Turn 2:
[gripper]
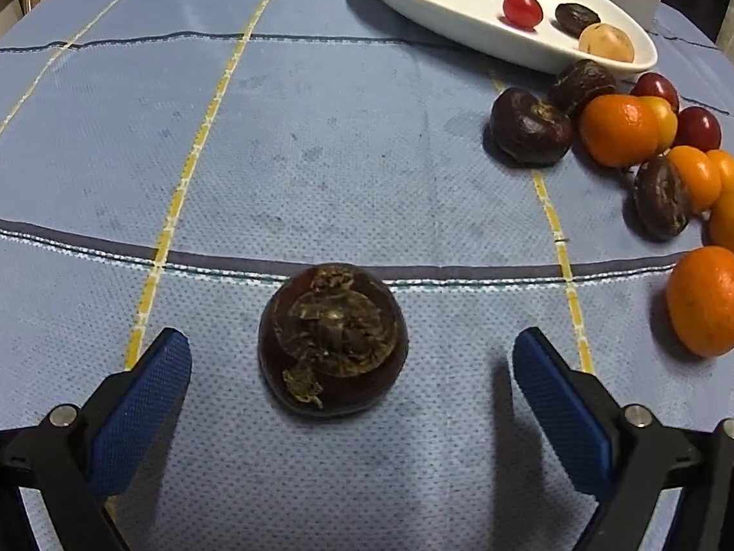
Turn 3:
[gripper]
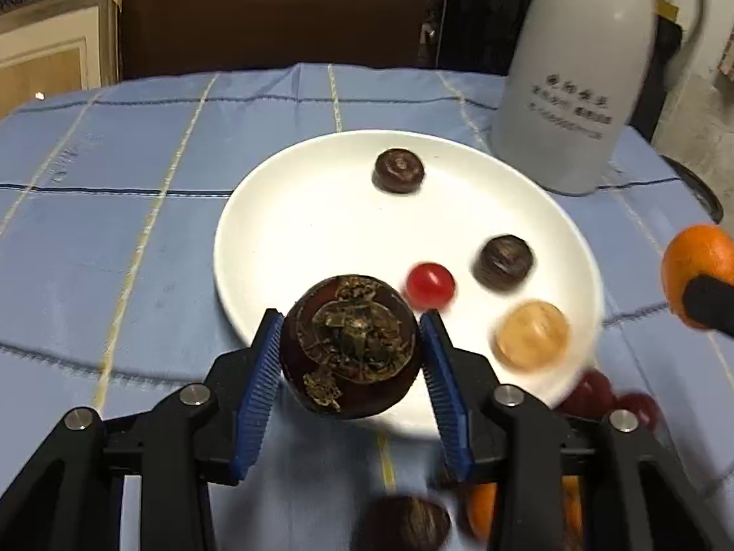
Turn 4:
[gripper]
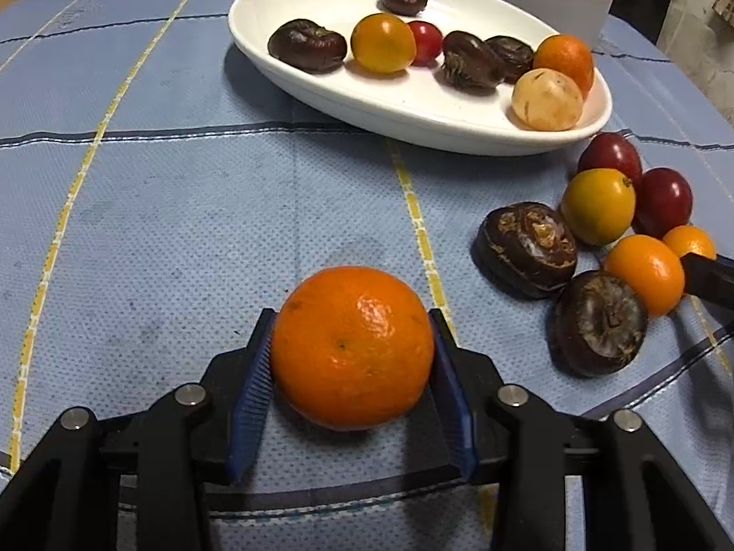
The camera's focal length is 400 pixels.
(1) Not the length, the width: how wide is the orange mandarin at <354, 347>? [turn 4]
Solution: 0.042 m
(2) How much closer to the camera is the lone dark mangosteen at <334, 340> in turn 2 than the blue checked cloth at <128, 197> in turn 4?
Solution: 0.061 m
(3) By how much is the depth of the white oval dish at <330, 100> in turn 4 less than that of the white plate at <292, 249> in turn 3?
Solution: 0.106 m
